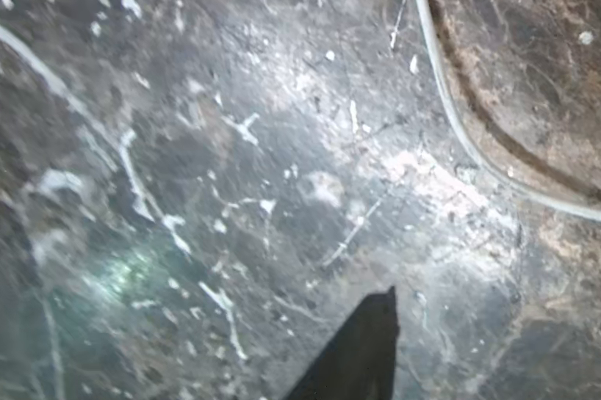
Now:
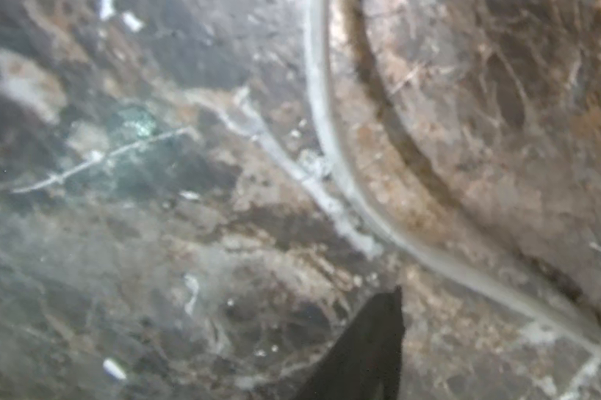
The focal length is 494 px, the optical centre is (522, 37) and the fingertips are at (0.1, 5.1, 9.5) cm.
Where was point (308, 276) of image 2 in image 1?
[484, 263]
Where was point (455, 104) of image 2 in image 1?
[520, 103]
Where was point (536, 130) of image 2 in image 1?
[567, 99]
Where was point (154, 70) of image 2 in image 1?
[380, 151]
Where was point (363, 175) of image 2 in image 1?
[492, 170]
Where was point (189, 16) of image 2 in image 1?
[390, 112]
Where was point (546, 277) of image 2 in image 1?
out of view
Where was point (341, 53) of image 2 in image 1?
[459, 100]
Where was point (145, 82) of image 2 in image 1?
[377, 160]
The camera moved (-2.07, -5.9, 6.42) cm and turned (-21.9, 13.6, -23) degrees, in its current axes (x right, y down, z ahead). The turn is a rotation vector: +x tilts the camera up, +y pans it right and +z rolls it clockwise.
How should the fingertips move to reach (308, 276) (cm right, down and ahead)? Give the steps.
Match in image 1: (484, 263)
Lens distortion: small
Corrected for the turn = (484, 263) rotated by (21.9, -13.6, 23) degrees = (324, 17)
Disparity in y = 17 − 276 = -259 px
Pixels from centre = 17 − 37 = -20 px
Depth = (focal length × move down − pixels from centre × move ahead) / disparity = (494 × (-5.9) − (-20) × 6.42) / (-259) = (-2914.6 − (-128.4)) / (-259) = -2786.2 / (-259) = 10.8 cm
Right of the camera ≈ -4.7 cm
Down from the camera ≈ 4.8 cm
From the fingertips = (right, down, depth) − fingertips = (-4.7, 4.8, 10.8) − (0.1, 5.1, 9.5) = (-4.8, -0.3, 1.3) cm
Between the fingers? maybe
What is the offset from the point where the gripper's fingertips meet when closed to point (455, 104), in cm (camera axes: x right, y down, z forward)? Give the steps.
Match in image 1: (520, 103)
Lens distortion: small
Corrected for the turn = (520, 103) rotated by (21.9, -13.6, 23) degrees = (413, -117)
Disparity in y = -117 − 104 = -221 px
Pixels from centre = -117 − 37 = -154 px
Depth = (focal length × move down − pixels from centre × move ahead) / disparity = (494 × (-5.9) − (-154) × 6.42) / (-221) = (-2914.6 − (-988.68)) / (-221) = -1925.92 / (-221) = 8.7 cm
Right of the camera = (x − centre x) × depth / focal length = (455 − 522) × 8.7 / 494 = -1.2 cm
Down from the camera = (y − centre y) × depth / focal length = (104 − 37) × 8.7 / 494 = 1.2 cm
From the fingertips = (right, down, depth) − fingertips = (-1.2, 1.2, 8.7) − (0.1, 5.1, 9.5) = (-1.3, -3.9, -0.8) cm
Between the fingers? no
